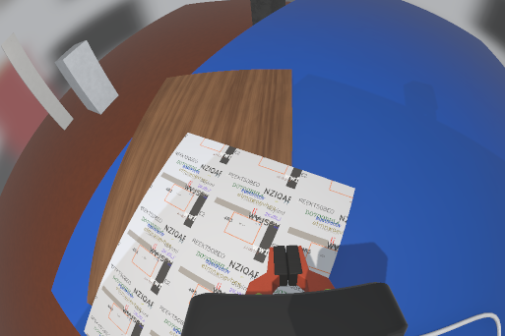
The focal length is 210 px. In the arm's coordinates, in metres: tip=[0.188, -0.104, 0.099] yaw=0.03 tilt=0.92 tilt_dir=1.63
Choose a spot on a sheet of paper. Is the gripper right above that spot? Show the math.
Sheet of paper: pixel (202, 250)
Going straight down, the gripper lands at: (284, 256)
Offset right in the picture ≈ -0.076 m
Offset up in the picture ≈ 0.005 m
Picture right, in the arm's axes = (cos(yaw), sin(yaw)) = (cos(0.03), sin(0.03)) = (1.000, 0.030)
Picture up, in the arm's axes = (-sin(yaw), cos(yaw)) = (-0.030, 1.000)
Move = offset right * picture right + offset up * picture up = -0.076 * (1.000, 0.030) + 0.005 * (-0.030, 1.000) = (-0.076, 0.003) m
Goal = tip + move = (0.188, -0.104) + (-0.076, 0.003) = (0.112, -0.101) m
Length of the move = sqrt((-0.076)^2 + 0.003^2) = 0.076 m
Lined up (within 0.02 m)? 0.076 >= 0.02, so no
